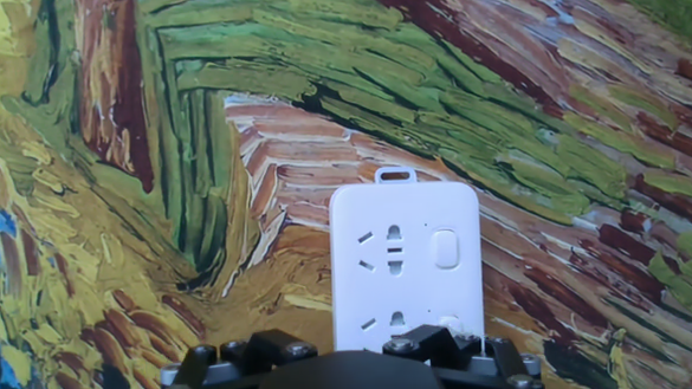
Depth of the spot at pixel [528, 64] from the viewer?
28.6 centimeters
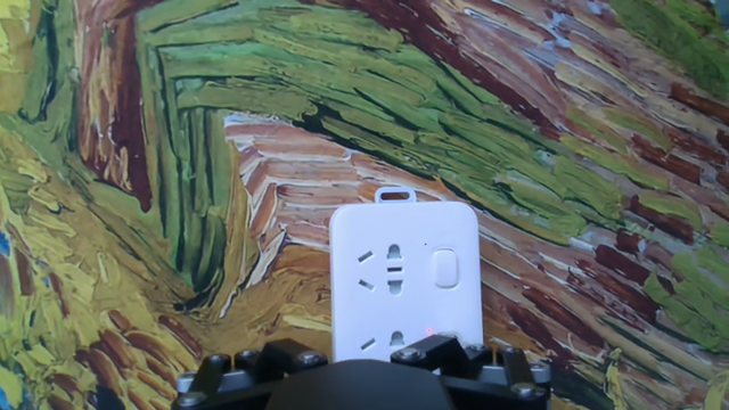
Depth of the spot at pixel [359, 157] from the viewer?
27.0 centimeters
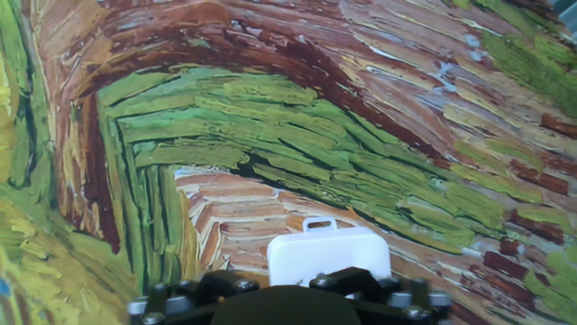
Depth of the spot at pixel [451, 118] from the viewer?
27.4 centimeters
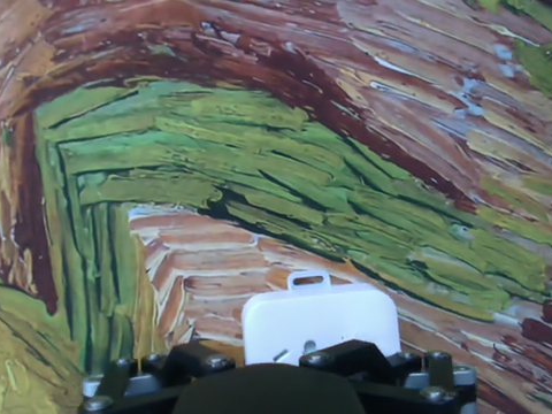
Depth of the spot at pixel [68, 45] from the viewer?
25.5 centimeters
